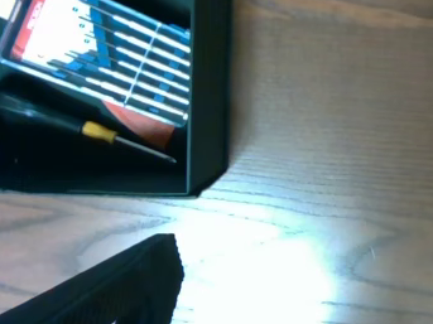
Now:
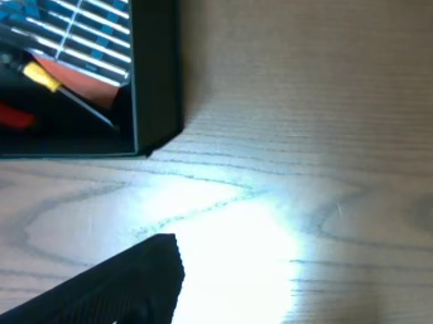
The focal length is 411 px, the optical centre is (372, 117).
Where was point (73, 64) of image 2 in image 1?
[139, 108]
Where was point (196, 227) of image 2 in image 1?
[234, 264]
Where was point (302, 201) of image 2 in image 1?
[336, 242]
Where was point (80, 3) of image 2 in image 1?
[147, 53]
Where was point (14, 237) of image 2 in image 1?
[67, 265]
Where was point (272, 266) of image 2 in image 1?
[304, 307]
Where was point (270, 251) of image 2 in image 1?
[303, 291]
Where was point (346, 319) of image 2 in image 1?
out of view
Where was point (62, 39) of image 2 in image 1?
[130, 86]
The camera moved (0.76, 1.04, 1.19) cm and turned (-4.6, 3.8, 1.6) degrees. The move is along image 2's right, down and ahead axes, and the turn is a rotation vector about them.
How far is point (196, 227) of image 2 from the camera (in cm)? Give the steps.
In image 1: (234, 264)
Lens distortion: small
Without the rotation = (234, 264) rotated by (4.6, -3.8, -1.6) degrees = (211, 235)
Disparity in x = 211 - 196 = 15 px
Pixels from centre = 211 - 372 = -161 px
Depth = (focal length * move right - pixels from centre * move ahead) / disparity = (411 * 0.76 - (-161) * 1.19) / 15 = (312.36 - (-191.59)) / 15 = 503.95 / 15 = 33.6 cm
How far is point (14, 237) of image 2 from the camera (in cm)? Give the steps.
In image 1: (67, 265)
Lens distortion: too large to triangulate
Estimated depth ~ 32.3 cm
